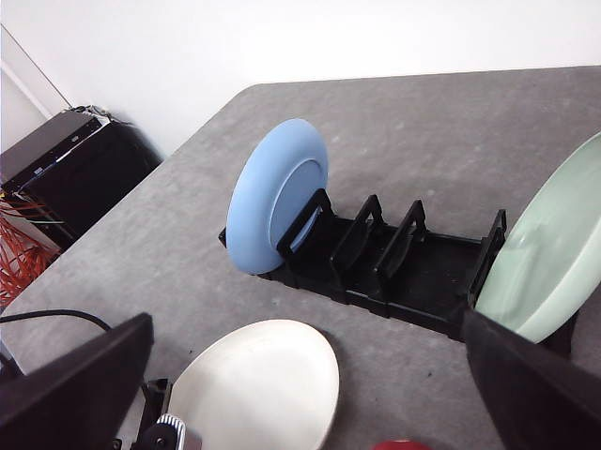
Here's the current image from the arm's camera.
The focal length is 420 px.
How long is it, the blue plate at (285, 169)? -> Around 18.5 centimetres
